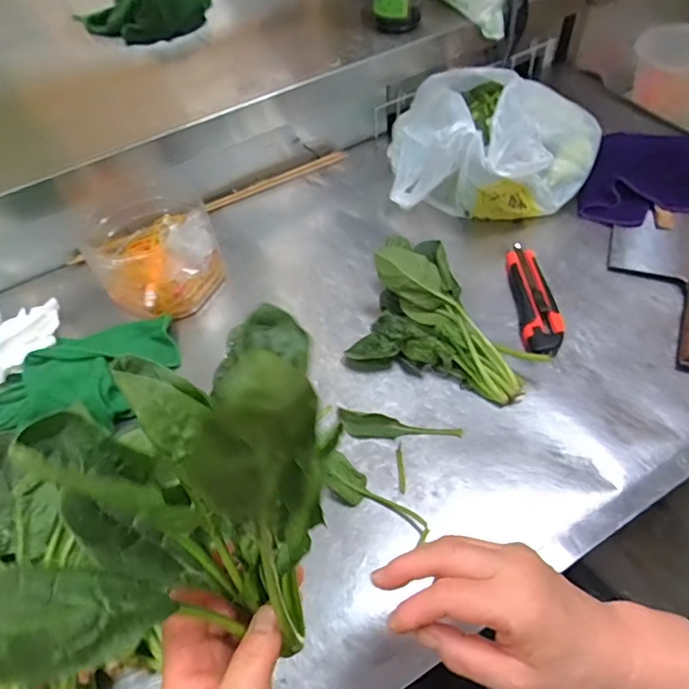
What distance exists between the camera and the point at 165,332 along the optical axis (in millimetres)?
589

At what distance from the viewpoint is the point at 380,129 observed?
32.41 inches

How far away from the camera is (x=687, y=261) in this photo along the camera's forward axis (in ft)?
2.101

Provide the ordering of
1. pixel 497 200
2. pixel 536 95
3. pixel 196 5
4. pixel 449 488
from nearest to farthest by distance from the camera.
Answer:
pixel 449 488 < pixel 497 200 < pixel 536 95 < pixel 196 5

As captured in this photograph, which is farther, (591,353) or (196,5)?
(196,5)

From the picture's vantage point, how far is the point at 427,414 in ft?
1.731

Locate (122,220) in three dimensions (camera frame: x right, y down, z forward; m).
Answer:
(-0.268, -0.149, 0.643)

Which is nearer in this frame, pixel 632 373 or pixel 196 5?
pixel 632 373

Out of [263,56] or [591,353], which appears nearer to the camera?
[591,353]

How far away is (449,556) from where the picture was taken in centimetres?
30.1

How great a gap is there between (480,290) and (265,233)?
0.905 ft

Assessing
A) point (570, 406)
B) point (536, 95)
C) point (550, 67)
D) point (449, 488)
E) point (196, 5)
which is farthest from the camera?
point (550, 67)

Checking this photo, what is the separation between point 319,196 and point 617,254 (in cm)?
38.1

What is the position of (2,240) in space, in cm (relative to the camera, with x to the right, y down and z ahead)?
(-41.8, -12.7, 65.1)

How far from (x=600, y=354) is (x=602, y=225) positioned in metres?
0.204

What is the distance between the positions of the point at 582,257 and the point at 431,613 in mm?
495

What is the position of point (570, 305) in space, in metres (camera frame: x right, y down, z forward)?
(0.258, -0.045, 0.606)

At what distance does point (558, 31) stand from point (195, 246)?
0.739 meters

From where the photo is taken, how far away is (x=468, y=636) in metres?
0.295

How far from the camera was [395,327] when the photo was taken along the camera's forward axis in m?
0.577

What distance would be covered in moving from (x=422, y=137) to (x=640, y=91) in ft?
2.034

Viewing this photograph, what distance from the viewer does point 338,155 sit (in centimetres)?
79.7

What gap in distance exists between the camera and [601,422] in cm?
51.3
